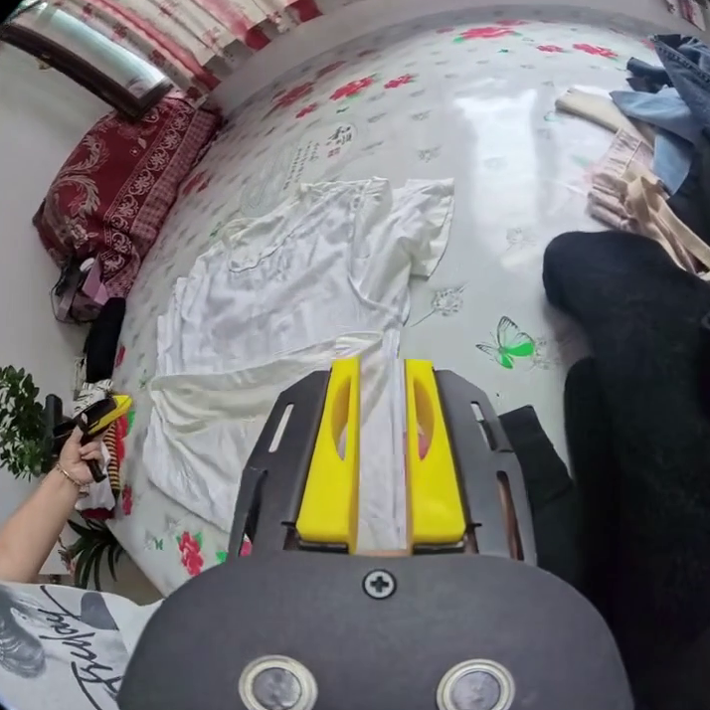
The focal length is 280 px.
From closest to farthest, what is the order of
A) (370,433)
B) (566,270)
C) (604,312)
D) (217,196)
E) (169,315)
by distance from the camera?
(604,312)
(566,270)
(370,433)
(169,315)
(217,196)

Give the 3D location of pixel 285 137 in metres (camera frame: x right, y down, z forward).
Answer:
(-0.217, -0.673, 0.709)

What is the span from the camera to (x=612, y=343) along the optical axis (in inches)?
5.77

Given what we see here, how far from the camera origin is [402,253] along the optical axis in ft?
1.172

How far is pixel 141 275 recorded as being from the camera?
937 mm

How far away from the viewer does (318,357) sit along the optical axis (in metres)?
0.360

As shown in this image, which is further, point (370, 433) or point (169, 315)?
point (169, 315)

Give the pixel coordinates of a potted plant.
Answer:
[20,419]

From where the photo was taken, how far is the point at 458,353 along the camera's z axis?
28.1 centimetres

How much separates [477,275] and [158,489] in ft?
2.290

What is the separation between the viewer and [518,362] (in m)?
0.248

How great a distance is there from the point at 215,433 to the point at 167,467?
179 millimetres

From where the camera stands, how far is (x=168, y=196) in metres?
1.043

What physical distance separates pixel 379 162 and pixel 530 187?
10.87 inches

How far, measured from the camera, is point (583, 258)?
191mm

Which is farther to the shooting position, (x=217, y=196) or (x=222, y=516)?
(x=217, y=196)

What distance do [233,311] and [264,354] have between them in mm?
143

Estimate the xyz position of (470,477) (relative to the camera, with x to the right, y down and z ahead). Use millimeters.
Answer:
(31, 32, 66)
